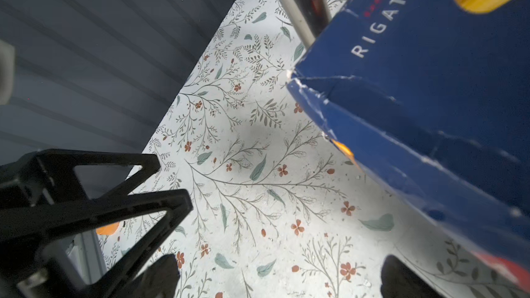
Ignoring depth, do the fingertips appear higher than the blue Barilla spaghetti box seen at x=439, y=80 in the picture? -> no
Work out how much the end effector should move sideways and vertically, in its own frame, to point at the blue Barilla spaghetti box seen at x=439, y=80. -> right: 57 mm, then up: 75 mm
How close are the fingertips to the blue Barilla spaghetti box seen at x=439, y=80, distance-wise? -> 95 mm
